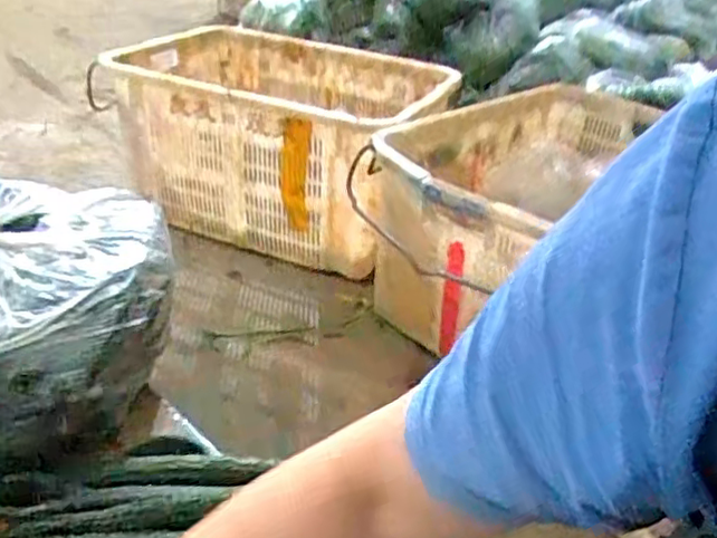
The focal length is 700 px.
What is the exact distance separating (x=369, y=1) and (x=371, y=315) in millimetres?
1234

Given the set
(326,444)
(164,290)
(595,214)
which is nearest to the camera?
(595,214)

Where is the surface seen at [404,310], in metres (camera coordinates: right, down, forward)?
(0.082, 0.074, 1.235)

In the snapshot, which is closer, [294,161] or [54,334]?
[54,334]

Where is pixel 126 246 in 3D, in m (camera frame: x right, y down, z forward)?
(-0.289, -0.029, 0.868)

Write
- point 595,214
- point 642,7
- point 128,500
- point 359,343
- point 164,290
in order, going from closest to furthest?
point 595,214 < point 128,500 < point 164,290 < point 359,343 < point 642,7

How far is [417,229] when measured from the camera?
1.089m

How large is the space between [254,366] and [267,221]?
13.14 inches

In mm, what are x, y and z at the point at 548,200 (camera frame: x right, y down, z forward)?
(367, -132, 1341)

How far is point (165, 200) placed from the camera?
141.8 centimetres

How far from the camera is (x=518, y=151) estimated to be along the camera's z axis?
1.413 meters

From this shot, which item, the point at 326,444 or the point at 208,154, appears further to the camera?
the point at 208,154

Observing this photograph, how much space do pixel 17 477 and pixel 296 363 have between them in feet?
1.741

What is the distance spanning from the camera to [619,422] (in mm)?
216

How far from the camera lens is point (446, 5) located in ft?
6.530

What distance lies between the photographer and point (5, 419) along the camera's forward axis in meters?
0.712

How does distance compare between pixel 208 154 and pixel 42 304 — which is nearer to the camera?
pixel 42 304

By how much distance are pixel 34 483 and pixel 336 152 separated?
0.748 m

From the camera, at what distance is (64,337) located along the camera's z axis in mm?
747

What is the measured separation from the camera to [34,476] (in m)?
0.722

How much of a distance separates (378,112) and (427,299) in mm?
509

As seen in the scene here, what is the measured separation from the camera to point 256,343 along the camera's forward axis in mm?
1222

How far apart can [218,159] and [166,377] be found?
0.461 m
